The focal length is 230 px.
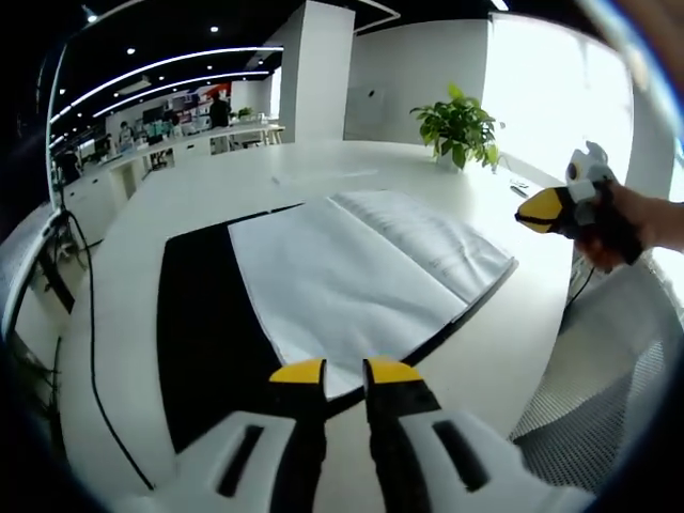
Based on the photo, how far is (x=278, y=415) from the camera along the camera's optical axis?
0.06 metres

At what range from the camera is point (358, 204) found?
1.251 feet

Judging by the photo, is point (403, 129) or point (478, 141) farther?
point (403, 129)

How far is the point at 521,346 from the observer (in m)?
0.17

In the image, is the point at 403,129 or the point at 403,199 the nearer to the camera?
the point at 403,199

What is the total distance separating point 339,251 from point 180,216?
32.7cm

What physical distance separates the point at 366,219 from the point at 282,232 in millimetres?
126

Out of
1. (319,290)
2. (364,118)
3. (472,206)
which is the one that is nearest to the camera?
(319,290)

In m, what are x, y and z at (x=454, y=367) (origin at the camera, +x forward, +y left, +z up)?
(0.165, -0.098, -0.099)

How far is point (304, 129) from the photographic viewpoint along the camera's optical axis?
2.50 metres

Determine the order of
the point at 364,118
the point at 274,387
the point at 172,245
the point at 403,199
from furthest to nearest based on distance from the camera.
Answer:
the point at 364,118, the point at 403,199, the point at 172,245, the point at 274,387

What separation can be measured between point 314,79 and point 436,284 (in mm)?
2953

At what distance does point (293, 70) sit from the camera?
204.1 centimetres

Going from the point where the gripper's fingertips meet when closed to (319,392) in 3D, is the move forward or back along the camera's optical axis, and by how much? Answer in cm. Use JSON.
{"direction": "back", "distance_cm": 4.0}

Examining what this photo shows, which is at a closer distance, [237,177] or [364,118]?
[237,177]

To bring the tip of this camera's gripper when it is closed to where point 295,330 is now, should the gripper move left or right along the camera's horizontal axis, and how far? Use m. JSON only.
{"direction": "left", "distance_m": 0.046}

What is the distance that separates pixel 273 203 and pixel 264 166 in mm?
301

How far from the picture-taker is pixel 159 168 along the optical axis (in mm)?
3443

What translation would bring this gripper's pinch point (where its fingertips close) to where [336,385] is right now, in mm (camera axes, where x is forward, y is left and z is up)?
(33, 10, -38)

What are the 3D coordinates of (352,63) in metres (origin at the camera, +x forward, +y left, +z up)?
(2.892, -0.133, 3.391)

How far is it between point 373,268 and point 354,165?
0.52 metres

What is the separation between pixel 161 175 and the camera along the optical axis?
60.3 cm

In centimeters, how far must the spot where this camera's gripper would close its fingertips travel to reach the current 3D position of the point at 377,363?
2.1

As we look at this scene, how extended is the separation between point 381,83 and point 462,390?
372.5 cm

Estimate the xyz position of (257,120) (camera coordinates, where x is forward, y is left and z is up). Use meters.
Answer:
(3.662, 1.747, 2.709)

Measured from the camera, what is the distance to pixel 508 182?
93.4 cm

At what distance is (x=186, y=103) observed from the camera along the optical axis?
9.590 feet
